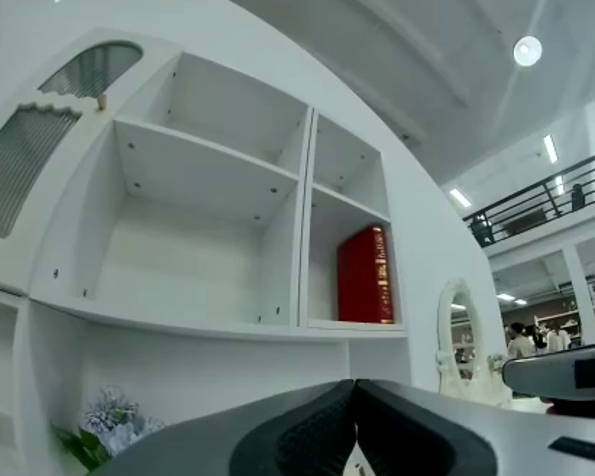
**What is the distance between the camera and the book seen at (x=365, y=275)? Reply in plain English.**
Approximately 54.3 cm.

**At what distance from the camera does the spot at (x=349, y=99) appear? Reply in plain English.**
Estimated at 139.4 cm.

**Given 20 cm, is the spot at (x=225, y=384) nearer the camera than that? (yes/no)**
No.

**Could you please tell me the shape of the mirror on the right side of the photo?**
The mirror is oval.

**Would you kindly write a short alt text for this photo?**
A robot gripper faces a white shelving unit holding a single red book, with blue flowers below and a bright, high-ceilinged room to the right.

**how about the spot at (x=474, y=269), is it farther than 250 cm from the camera
(yes/no)**
No.

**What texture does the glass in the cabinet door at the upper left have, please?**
Ribbed, with narrow parallel lines

